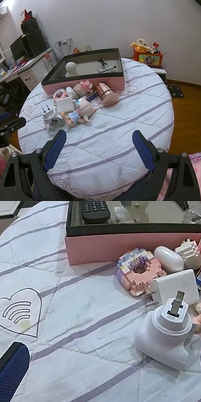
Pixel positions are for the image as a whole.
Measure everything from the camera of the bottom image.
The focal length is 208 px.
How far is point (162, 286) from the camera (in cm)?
21.4
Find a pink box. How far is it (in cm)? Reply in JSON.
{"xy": [152, 244], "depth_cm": 25.8}
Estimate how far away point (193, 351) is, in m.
0.195
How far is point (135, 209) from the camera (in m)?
0.282
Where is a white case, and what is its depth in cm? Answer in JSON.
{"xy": [169, 257], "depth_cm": 24.0}
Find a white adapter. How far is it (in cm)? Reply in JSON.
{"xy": [177, 285], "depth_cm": 21.9}
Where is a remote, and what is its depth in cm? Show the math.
Position in the image: (95, 204)
Edges: (81, 207), (106, 203)
Size in the image = sqrt((106 - 81)**2 + (207 - 203)**2) = 25 px
Physical size ~ 4.2 cm
Distance = focal length * physical size / size in the image = 208 * 4.2 / 25 = 34.9 cm
